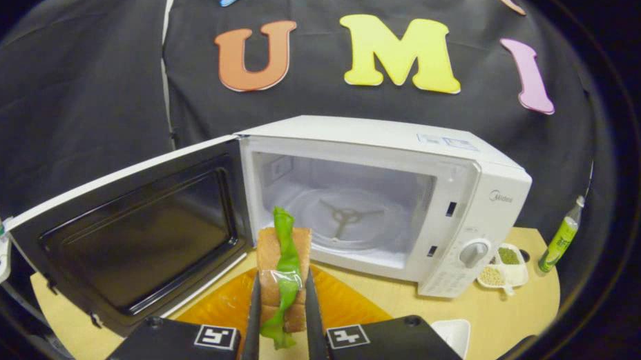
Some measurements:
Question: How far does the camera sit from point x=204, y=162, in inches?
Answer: 11.2 inches

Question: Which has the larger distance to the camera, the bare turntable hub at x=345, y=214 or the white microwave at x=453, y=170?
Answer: the bare turntable hub

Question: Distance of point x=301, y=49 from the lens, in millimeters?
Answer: 560 millimeters

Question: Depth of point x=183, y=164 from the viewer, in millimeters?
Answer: 249 millimeters

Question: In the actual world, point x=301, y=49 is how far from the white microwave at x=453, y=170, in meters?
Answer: 0.579 meters

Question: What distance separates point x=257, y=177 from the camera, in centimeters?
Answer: 38.5 centimeters

